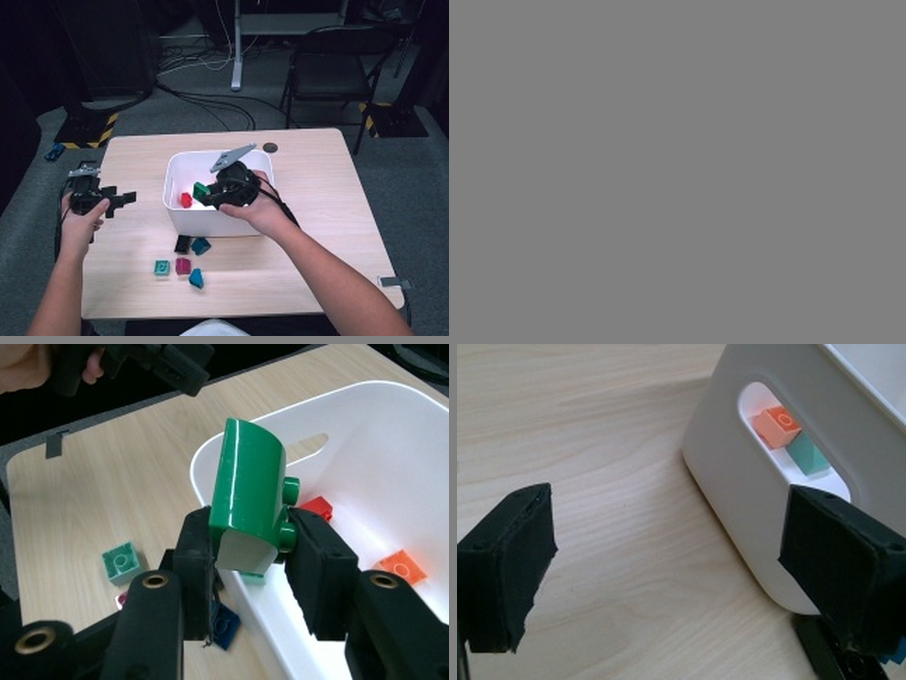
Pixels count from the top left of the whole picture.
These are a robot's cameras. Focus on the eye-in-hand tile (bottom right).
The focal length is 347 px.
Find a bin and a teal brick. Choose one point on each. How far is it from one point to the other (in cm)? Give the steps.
Bin: at (733, 483), depth ≈ 22.6 cm
Teal brick: at (809, 456), depth ≈ 29.9 cm
Difference across the image ≈ 9.0 cm
Depth difference = 29.9 − 22.6 = 7.3 cm
Straight-line distance = √(difference across the image² + depth difference²) = √(9.0² + 7.3²) = 11.6 cm
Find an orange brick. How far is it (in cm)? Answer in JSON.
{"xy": [779, 425], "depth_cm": 30.3}
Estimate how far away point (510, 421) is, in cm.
26.8
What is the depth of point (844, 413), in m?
0.147
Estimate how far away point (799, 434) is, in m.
0.302
